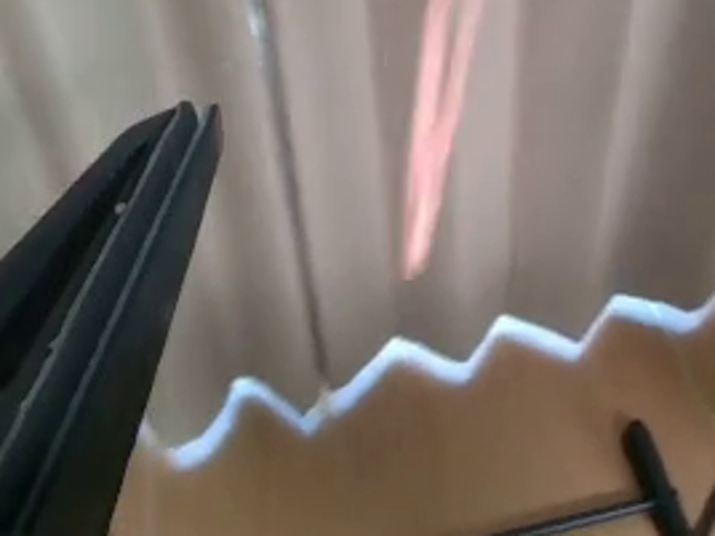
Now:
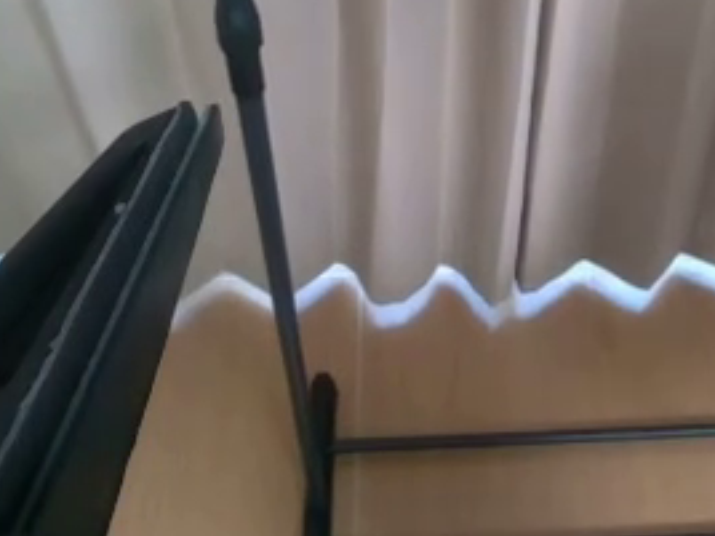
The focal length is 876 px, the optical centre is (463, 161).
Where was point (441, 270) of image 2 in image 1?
[240, 383]
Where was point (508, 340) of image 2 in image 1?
[323, 450]
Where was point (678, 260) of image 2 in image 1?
[500, 322]
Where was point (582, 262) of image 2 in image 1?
[394, 340]
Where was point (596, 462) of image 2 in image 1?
out of view
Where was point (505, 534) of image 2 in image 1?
out of view
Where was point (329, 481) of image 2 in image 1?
out of view
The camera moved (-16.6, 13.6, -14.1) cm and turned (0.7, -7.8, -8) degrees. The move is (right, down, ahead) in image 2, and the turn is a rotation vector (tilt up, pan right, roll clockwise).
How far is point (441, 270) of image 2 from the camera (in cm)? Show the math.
Match in image 1: (240, 383)
Lens distortion: small
With the camera's turn undone = (240, 383) rotated by (-0.7, 7.8, 8) degrees = (334, 364)
Shift in x = 334 - 441 = -107 px
Pixels from centre = 334 - 463 = -129 px
Depth = (focal length * move right - pixels from centre * move ahead) / shift = (876 * (-16.6) - (-129) * (-14.1)) / (-107) = (-14541.6 - 1818.9) / (-107) = -16360.5 / (-107) = 152.9 cm
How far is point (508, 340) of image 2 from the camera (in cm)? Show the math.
Match in image 1: (323, 450)
Lens distortion: small
With the camera's turn undone = (323, 450) rotated by (-0.7, 7.8, 8) degrees = (404, 444)
Shift in x = 404 - 508 = -104 px
Pixels from centre = 404 - 463 = -59 px
Depth = (focal length * move right - pixels from centre * move ahead) / shift = (876 * (-16.6) - (-59) * (-14.1)) / (-104) = (-14541.6 - 831.9) / (-104) = -15373.5 / (-104) = 147.8 cm
